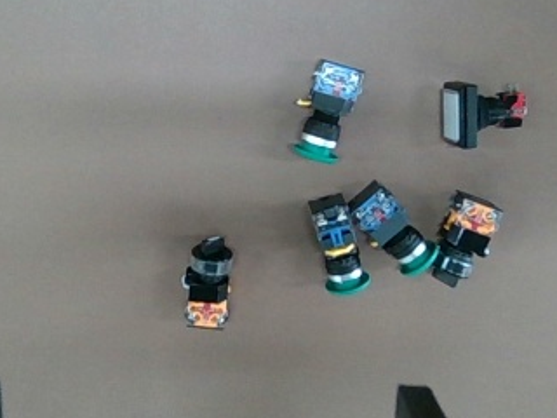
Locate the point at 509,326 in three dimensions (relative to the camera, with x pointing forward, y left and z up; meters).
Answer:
(0.625, -0.207, -0.105)

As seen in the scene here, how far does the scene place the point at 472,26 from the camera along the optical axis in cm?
53.7

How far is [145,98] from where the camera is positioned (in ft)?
1.78

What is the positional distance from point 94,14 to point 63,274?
226 millimetres

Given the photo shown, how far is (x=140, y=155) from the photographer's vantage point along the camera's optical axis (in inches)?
21.92

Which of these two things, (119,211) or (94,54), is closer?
(94,54)

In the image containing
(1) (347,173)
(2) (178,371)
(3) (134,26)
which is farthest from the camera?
(2) (178,371)

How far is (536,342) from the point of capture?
0.63 m

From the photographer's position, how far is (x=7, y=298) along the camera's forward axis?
59.2cm

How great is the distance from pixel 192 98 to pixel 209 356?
0.24 metres

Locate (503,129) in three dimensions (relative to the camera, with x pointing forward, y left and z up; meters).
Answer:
(0.565, -0.187, 0.067)

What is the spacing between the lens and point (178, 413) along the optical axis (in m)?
0.64

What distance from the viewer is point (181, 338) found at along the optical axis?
0.61 m

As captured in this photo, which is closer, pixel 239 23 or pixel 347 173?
pixel 239 23

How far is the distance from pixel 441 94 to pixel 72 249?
0.34 metres

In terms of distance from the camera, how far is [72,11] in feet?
1.69

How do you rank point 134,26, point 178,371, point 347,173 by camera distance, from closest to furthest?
point 134,26 < point 347,173 < point 178,371

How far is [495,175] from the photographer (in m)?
0.58

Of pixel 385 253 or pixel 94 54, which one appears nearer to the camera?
pixel 94 54

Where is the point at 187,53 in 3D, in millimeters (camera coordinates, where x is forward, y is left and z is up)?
(532, 74, 126)

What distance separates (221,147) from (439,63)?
0.625 ft

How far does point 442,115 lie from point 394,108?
0.04 meters

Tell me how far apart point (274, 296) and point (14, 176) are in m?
0.25
